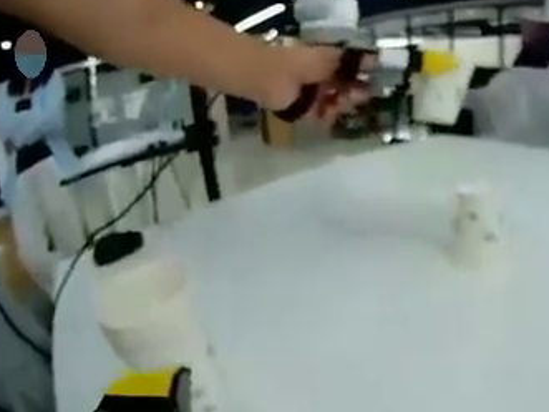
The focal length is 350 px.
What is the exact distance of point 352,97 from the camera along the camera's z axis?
0.40 m

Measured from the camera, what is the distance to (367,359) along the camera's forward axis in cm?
25.1

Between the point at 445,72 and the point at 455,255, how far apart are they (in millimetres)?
212

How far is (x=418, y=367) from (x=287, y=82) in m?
0.30

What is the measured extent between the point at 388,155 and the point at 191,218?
541mm

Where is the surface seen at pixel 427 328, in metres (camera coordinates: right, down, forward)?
(0.125, 0.105, 0.265)

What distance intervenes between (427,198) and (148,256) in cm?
46.8

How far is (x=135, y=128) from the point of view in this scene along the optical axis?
20.515 ft

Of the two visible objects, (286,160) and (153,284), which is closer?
(153,284)

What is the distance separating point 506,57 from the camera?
14.026 feet

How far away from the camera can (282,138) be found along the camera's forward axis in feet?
18.65

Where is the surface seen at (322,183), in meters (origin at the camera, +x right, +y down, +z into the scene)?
(0.101, -0.047, 0.740)

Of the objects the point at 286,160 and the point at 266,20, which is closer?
the point at 286,160

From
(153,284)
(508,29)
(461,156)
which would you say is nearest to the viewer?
(153,284)

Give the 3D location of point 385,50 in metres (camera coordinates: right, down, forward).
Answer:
(0.108, -0.166, 0.334)

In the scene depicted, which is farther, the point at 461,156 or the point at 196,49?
the point at 461,156

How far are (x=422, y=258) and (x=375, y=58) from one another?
0.761 feet

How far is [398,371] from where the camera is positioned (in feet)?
0.75

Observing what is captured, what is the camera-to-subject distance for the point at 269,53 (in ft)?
1.14

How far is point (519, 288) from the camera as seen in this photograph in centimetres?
27.7

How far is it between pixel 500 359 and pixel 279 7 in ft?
20.77

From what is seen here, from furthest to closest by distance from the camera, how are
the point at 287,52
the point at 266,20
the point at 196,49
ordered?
the point at 266,20 → the point at 287,52 → the point at 196,49

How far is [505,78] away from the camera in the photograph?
909mm
